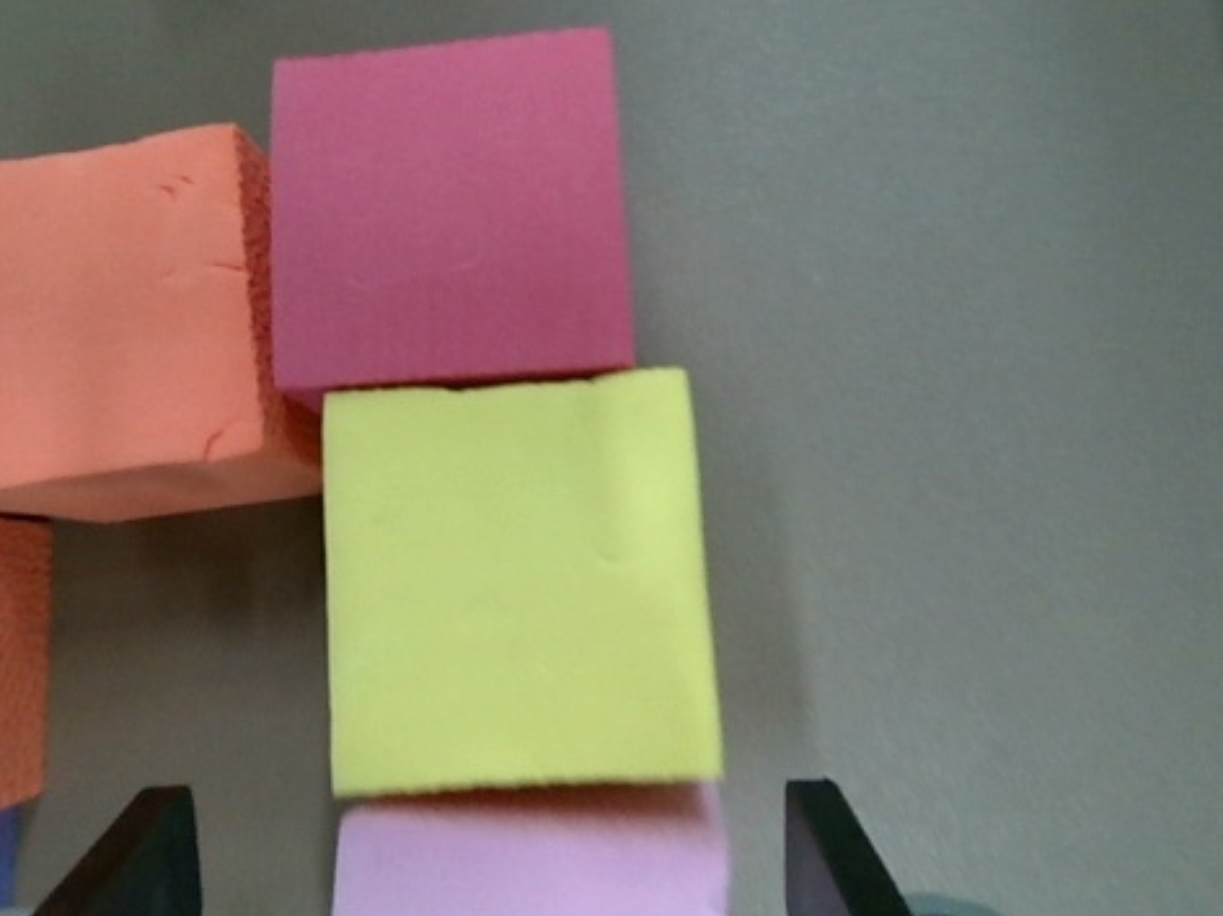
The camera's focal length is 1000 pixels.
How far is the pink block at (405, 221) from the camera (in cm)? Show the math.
Actual size ≈ 5.7 cm
Edge pixels: (276, 234), (621, 200)
Size in pixels = √((621 - 276)² + (234 - 200)²) = 347 px
Depth = focal length · actual size / size in pixels = 1000 · 5.7 / 347 = 16.4 cm
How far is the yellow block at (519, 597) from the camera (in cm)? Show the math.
Actual size ≈ 6.1 cm
Edge pixels: (509, 387), (528, 783)
Size in pixels = √((528 - 509)² + (783 - 387)²) = 396 px
Depth = focal length · actual size / size in pixels = 1000 · 6.1 / 396 = 15.4 cm
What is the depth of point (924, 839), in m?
0.198
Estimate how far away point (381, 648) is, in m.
0.155
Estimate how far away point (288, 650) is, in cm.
21.6
